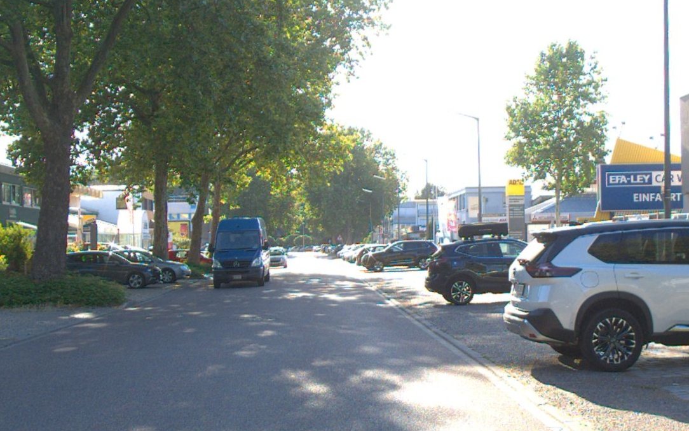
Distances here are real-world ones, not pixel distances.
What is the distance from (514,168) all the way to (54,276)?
1851 inches

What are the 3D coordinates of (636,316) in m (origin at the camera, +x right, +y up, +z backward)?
(3.47, -1.14, -12.17)

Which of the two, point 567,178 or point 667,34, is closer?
point 667,34

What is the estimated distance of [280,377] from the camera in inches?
432

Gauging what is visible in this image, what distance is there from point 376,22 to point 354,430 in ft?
148

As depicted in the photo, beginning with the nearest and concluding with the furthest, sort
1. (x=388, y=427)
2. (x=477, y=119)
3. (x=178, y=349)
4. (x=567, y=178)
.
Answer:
(x=388, y=427) < (x=178, y=349) < (x=477, y=119) < (x=567, y=178)

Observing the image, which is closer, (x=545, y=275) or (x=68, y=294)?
(x=545, y=275)

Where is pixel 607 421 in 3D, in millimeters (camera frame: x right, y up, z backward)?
(2145, -1597, -8327)

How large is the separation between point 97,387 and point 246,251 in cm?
2980

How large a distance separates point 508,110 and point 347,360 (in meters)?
61.4

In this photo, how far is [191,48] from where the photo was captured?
28220mm

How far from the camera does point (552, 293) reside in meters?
12.1

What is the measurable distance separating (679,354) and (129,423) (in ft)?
25.3

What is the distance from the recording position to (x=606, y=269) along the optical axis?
477 inches

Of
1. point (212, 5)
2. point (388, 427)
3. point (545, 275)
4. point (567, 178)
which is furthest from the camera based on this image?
point (567, 178)

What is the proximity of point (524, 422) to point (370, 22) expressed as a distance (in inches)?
1684

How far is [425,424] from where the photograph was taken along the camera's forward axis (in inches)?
326

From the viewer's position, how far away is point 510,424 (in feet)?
27.2

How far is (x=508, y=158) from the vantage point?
72.1 metres

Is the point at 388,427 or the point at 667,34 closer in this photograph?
the point at 388,427

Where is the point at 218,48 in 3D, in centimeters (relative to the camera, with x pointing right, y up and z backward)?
(-340, 428, -2781)

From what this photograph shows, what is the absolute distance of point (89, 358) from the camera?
1331cm

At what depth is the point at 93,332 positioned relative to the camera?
18.6 metres
